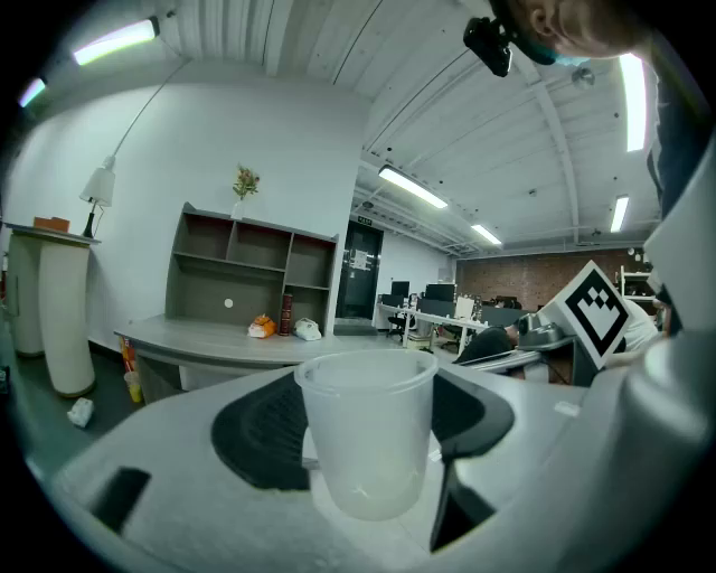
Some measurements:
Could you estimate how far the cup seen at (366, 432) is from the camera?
I'd estimate 5 cm.
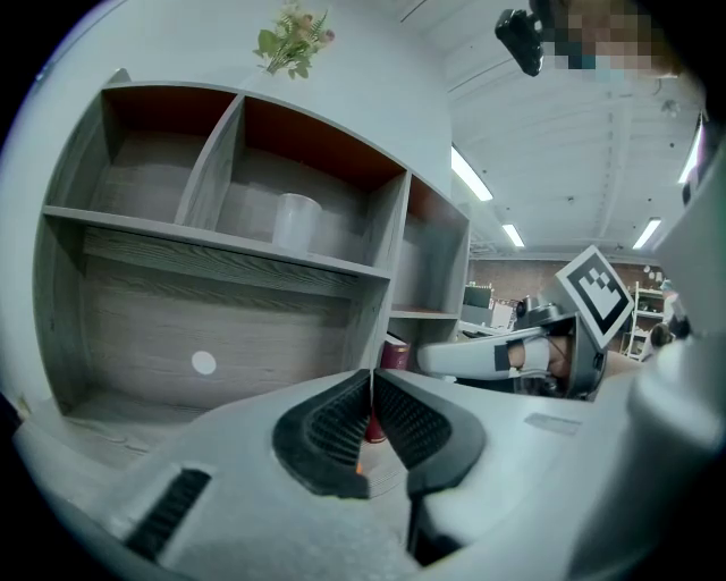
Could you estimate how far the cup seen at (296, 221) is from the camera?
I'd estimate 22 cm.
